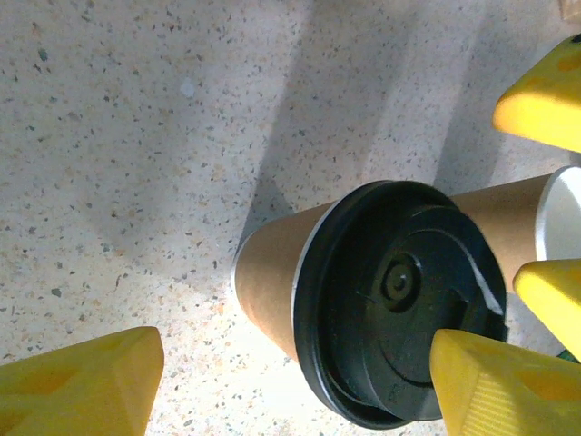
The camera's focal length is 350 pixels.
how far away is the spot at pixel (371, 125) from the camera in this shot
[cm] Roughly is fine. 25 centimeters from the camera.
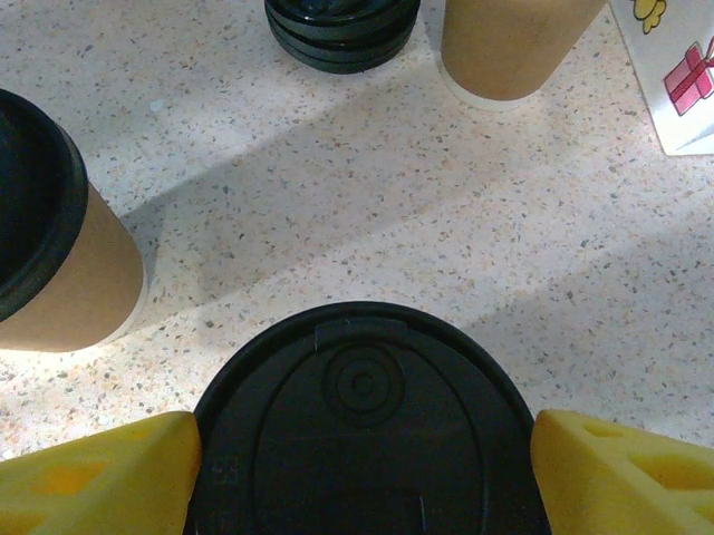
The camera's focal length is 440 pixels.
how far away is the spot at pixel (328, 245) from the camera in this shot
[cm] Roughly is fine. 23 centimeters from the camera.
